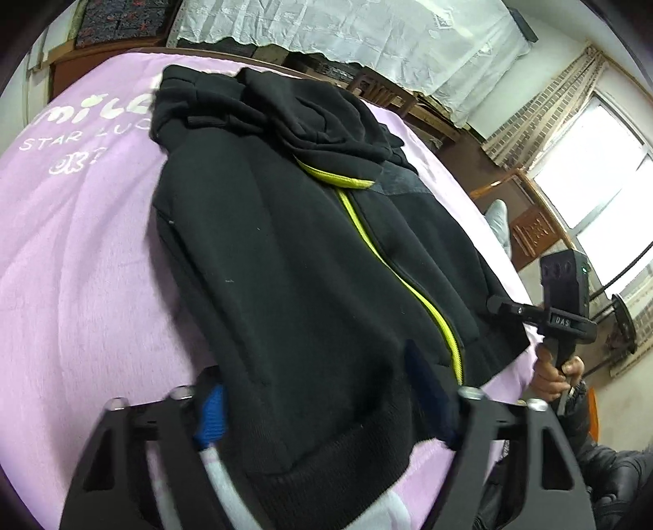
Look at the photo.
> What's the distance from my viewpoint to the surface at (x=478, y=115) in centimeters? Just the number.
128.0
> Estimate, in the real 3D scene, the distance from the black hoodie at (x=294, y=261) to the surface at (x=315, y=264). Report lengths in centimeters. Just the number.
1.2
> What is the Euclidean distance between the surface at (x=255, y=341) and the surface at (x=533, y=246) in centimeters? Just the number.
106.9
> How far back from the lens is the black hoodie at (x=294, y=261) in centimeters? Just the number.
14.7
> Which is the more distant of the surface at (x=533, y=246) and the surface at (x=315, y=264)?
surface at (x=533, y=246)
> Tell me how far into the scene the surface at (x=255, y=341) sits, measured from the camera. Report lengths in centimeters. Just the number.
10.3
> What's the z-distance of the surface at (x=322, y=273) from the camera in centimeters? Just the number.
14.7
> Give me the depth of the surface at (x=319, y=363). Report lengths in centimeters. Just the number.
12.1
